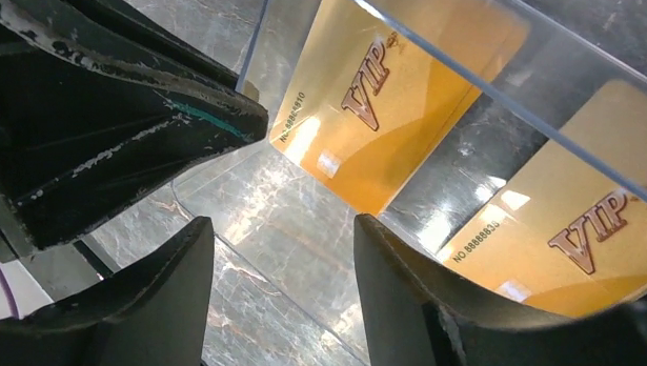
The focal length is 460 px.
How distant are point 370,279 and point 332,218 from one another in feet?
0.282

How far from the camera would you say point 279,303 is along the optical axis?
0.254 metres

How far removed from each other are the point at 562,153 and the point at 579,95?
1.8 centimetres

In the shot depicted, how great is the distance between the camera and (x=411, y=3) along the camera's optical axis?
14.6 cm

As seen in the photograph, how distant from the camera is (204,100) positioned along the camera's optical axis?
0.128 m

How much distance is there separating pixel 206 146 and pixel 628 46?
4.82 inches

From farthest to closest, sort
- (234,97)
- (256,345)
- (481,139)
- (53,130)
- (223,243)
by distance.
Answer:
(256,345), (223,243), (481,139), (234,97), (53,130)

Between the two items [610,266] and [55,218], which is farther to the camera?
[610,266]

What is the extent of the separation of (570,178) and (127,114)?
13.3 centimetres

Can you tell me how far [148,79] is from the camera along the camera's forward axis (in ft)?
0.352

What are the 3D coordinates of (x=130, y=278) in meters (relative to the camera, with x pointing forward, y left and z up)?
(0.089, 0.039, -0.019)

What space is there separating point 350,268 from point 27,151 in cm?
14.4

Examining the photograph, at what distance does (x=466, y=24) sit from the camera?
0.141m

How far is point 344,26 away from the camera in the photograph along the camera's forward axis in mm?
161

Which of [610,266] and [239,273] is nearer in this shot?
[610,266]

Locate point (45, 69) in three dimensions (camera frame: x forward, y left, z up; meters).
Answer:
(0.095, 0.062, 0.025)

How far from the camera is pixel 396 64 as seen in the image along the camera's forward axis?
0.501ft

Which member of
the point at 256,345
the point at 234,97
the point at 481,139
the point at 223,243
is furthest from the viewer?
the point at 256,345

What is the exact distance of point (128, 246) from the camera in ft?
1.042

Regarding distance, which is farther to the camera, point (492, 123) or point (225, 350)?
point (225, 350)

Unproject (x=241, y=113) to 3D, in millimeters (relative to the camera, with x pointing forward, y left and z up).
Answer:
(141, 26, 22)

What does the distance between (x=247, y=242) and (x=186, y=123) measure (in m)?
0.124

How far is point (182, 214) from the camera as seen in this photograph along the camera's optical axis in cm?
26.6
